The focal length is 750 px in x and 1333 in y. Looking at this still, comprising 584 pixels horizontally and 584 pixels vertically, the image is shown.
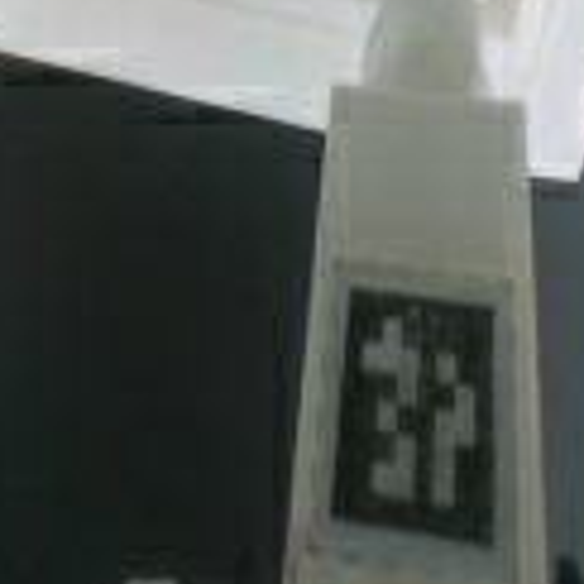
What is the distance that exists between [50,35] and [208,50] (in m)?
0.040

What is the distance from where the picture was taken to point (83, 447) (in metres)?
0.339

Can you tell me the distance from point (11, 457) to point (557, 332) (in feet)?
0.767

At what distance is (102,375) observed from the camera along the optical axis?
0.314 metres

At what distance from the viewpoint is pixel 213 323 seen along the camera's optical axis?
29.2 cm

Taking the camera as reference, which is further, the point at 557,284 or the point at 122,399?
the point at 122,399

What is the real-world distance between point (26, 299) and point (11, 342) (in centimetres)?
1.9

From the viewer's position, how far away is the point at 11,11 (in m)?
0.196

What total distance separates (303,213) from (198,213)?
37mm

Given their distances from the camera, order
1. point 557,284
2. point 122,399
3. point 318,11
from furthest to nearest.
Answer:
1. point 122,399
2. point 557,284
3. point 318,11

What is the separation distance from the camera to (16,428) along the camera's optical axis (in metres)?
0.337

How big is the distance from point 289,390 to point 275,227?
0.056 meters

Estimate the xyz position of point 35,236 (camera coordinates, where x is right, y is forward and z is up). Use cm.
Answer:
(-9.0, 27.8, 1.1)

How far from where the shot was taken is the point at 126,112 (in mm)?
246

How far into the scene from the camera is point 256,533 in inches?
14.25

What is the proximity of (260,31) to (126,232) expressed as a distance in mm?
100

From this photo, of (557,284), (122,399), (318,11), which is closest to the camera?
(318,11)

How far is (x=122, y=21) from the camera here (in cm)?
19.3

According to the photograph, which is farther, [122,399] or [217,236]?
[122,399]

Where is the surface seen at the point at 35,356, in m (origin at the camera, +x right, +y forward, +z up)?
(-0.101, 0.311, -0.014)

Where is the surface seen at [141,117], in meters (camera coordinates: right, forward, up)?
(-0.048, 0.246, 0.032)

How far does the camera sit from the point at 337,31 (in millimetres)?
187
